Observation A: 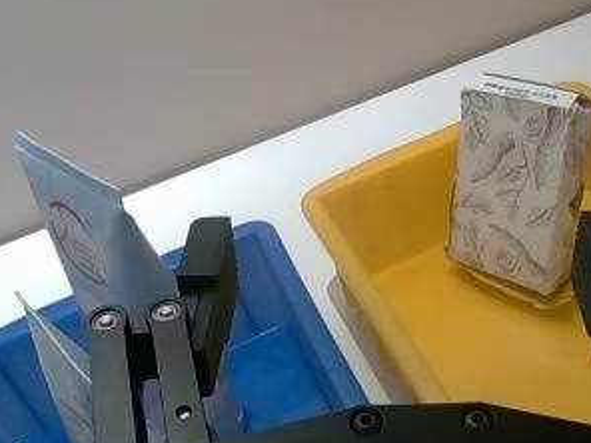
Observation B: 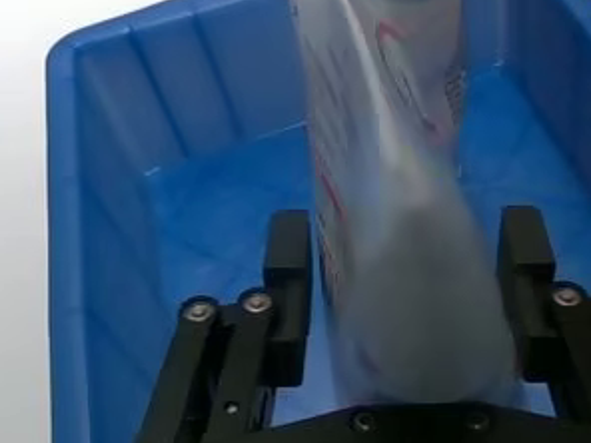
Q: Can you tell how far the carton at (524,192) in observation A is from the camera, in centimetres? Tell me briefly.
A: Approximately 38.8 cm.
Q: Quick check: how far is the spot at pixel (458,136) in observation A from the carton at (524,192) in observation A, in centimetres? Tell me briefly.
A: 6.7 cm
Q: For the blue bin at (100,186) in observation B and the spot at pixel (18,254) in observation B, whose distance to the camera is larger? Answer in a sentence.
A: The spot at pixel (18,254) in observation B is farther.
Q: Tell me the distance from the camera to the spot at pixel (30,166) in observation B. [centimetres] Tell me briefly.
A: 34.9 cm from the camera.
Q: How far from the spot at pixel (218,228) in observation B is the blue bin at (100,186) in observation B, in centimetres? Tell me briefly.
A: Somewhere around 5.6 cm.
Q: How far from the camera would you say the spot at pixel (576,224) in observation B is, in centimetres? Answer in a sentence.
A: It's roughly 27.3 cm from the lens.
